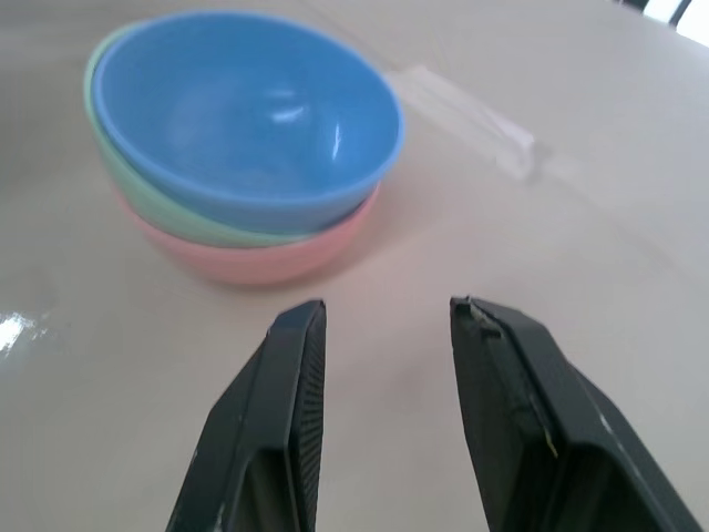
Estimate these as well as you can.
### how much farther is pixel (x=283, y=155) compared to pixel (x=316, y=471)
0.186 meters

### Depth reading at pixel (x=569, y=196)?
0.309 meters

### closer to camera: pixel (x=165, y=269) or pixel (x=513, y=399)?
pixel (x=513, y=399)

